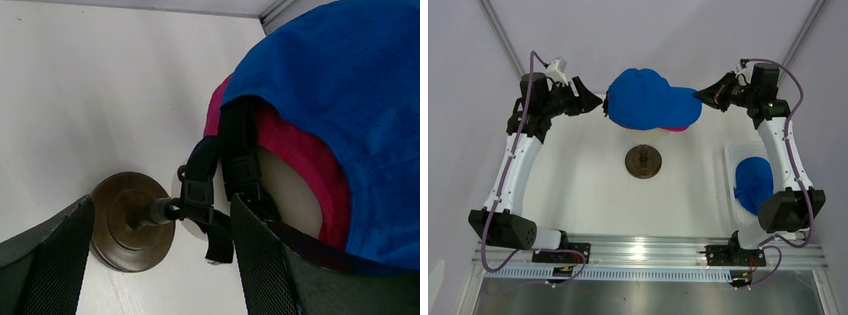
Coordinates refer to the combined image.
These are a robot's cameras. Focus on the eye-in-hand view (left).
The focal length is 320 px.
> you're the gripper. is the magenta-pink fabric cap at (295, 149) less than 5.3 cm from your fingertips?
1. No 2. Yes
1
